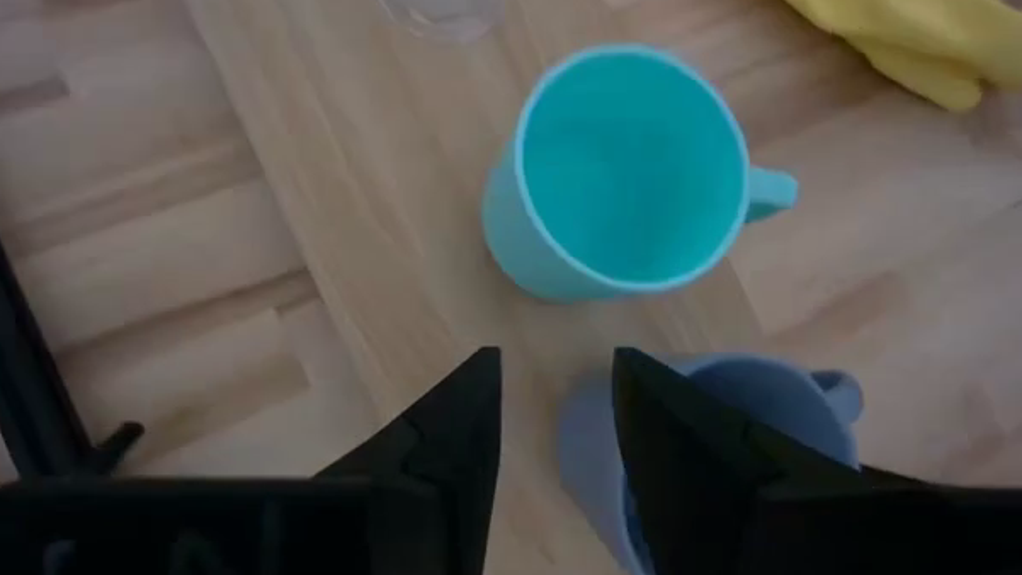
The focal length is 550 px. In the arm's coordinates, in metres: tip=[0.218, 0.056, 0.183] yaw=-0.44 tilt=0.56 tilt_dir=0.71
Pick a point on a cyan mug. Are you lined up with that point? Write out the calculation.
Cyan mug: pixel (628, 189)
Where the gripper would land: (438, 374)
Gap right in the image ≈ 0.081 m
Gap up in the image ≈ 0.087 m
Image right, in the arm's axes = (cos(yaw), sin(yaw)) = (cos(-0.44), sin(-0.44)) = (0.905, -0.426)
Image up, in the arm's axes = (-sin(yaw), cos(yaw)) = (0.426, 0.905)
Move = gap right × image right + gap up × image up = 0.081 × (0.905, -0.426) + 0.087 × (0.426, 0.905) = (0.110, 0.044) m
New position = tip + move = (0.218, 0.056) + (0.110, 0.044) = (0.328, 0.100) m
Distance to move = √(0.110² + 0.044²) = 0.118 m
Lined up (within 0.02 m)? 0.118 ≥ 0.02, so no
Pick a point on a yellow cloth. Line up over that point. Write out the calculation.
Yellow cloth: pixel (941, 36)
Where the gripper would land: (438, 374)
Gap right in the image ≈ 0.301 m
Gap up in the image ≈ 0.204 m
Image right, in the arm's axes = (cos(yaw), sin(yaw)) = (cos(-0.44), sin(-0.44)) = (0.905, -0.426)
Image up, in the arm's axes = (-sin(yaw), cos(yaw)) = (0.426, 0.905)
Move = gap right × image right + gap up × image up = 0.301 × (0.905, -0.426) + 0.204 × (0.426, 0.905) = (0.359, 0.056) m
New position = tip + move = (0.218, 0.056) + (0.359, 0.056) = (0.577, 0.112) m
Distance to move = √(0.359² + 0.056²) = 0.363 m
Lined up before moving (within 0.02 m)? 0.363 ≥ 0.02, so no
